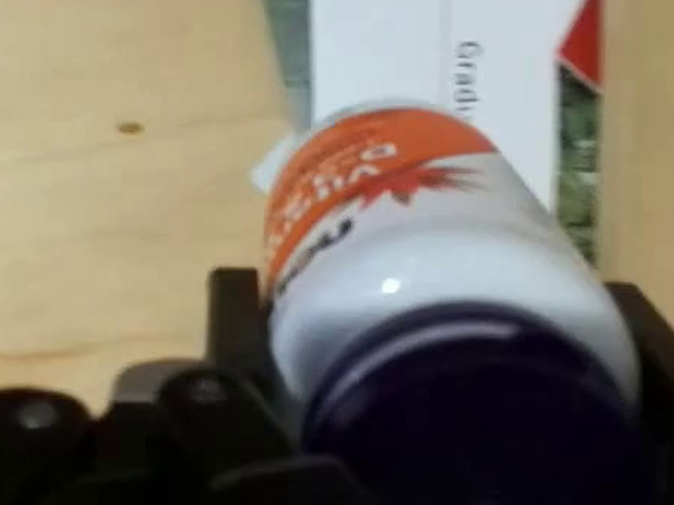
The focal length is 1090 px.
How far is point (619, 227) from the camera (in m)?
0.285
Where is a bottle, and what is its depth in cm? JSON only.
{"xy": [454, 348], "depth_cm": 13.0}
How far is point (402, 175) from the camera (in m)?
0.167
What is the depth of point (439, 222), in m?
0.149
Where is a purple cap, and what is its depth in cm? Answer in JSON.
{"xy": [473, 415], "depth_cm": 13.0}
